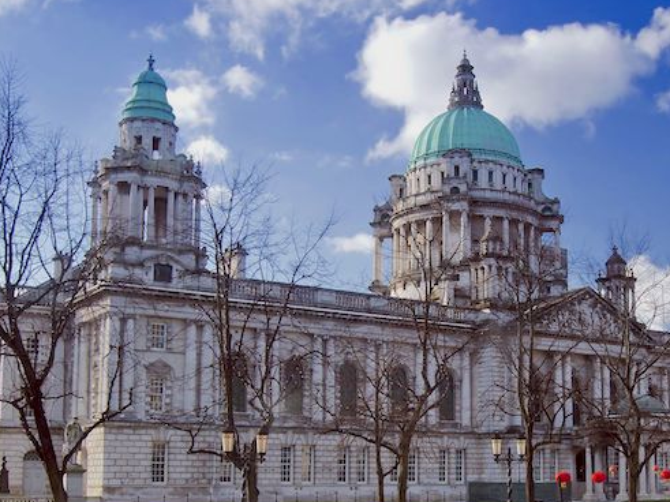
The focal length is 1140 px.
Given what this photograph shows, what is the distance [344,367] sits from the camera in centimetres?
7345

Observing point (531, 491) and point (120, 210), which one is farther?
point (120, 210)

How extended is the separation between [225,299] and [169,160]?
1448 inches

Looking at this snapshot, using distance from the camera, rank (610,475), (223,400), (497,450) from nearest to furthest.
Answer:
(497,450) < (223,400) < (610,475)

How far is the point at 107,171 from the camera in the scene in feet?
226

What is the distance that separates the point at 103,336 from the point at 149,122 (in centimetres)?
1394

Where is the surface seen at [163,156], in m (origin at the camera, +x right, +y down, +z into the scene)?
(-10.57, -5.83, 70.34)

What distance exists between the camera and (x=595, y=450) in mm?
79142

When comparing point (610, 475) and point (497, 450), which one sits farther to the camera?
point (610, 475)

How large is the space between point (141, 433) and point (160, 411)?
218 cm

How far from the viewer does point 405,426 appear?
135 feet

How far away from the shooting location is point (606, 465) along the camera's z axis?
79.1 meters

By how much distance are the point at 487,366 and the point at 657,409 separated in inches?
462

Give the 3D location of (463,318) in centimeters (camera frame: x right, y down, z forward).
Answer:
(893, 470, 7892)

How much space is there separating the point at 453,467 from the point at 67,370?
86.6ft

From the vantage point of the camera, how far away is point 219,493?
65.8 metres

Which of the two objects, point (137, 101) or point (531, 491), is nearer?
point (531, 491)

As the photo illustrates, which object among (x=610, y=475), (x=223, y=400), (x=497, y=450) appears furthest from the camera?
(x=610, y=475)

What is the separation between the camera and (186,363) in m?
66.4

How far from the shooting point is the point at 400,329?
246ft

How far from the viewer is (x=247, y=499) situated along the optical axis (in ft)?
116

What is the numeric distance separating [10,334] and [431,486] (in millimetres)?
46952

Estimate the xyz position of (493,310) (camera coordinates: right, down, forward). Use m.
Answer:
(11.03, 4.14, 78.93)
